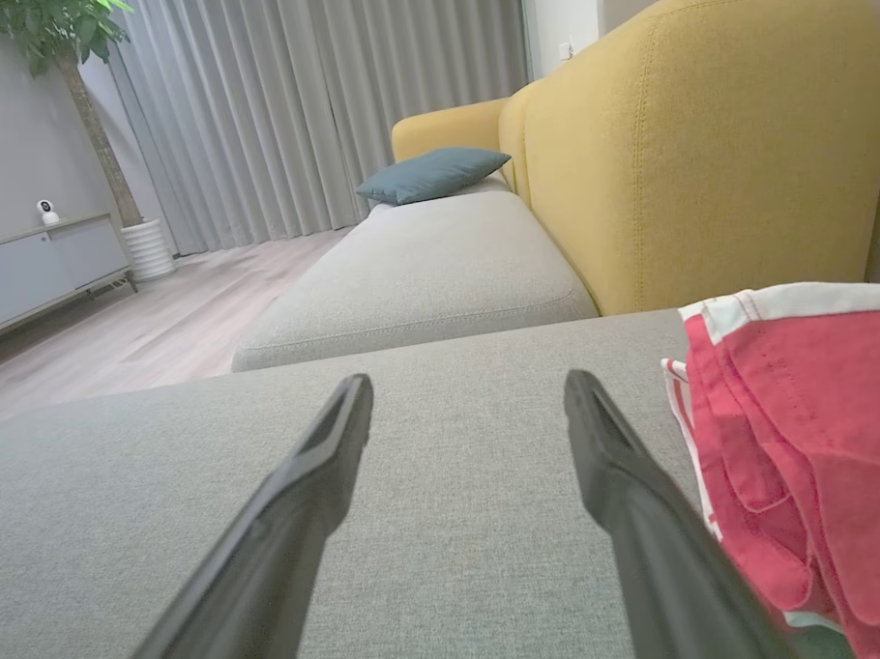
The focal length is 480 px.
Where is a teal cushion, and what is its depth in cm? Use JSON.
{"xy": [428, 177], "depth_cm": 170.1}
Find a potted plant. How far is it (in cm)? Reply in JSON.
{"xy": [42, 5], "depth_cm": 252.8}
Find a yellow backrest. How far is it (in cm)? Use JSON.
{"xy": [699, 150], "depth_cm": 51.4}
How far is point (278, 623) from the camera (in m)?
0.061
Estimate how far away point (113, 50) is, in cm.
332.0
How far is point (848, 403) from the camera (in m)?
0.177
